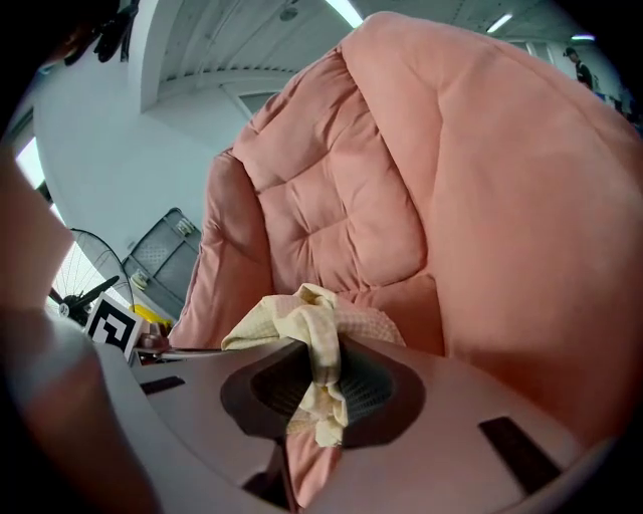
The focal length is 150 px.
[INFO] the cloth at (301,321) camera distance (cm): 10.2
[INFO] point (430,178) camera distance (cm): 14.6
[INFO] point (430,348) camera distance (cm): 14.4
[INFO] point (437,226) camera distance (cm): 15.5
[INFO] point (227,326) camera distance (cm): 27.4
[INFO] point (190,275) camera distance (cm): 95.3
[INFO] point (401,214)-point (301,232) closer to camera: point (401,214)
